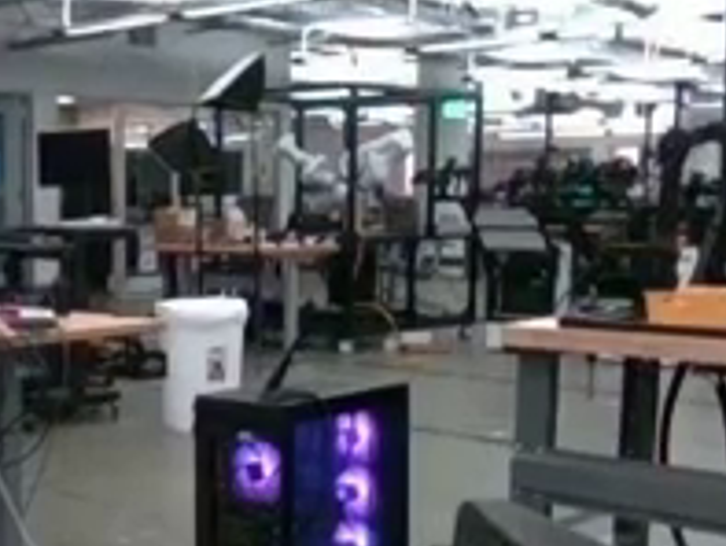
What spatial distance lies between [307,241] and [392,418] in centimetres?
265.0

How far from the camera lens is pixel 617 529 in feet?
7.595

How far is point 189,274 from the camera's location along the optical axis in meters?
4.863

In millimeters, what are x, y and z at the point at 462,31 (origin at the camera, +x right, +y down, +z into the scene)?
(393, -1055, 5602)

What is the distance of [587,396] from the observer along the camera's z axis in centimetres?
272.6

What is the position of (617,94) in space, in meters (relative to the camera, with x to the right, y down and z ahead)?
(1.015, -0.745, 5.532)

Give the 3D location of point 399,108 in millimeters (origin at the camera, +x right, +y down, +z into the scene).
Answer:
(122, -688, 5297)

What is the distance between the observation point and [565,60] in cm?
554.7

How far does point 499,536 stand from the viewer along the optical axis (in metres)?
0.102

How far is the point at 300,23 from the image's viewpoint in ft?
18.152

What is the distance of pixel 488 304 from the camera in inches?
198.80

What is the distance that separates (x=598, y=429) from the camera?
2.686 meters

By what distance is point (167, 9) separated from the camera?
208.56 inches
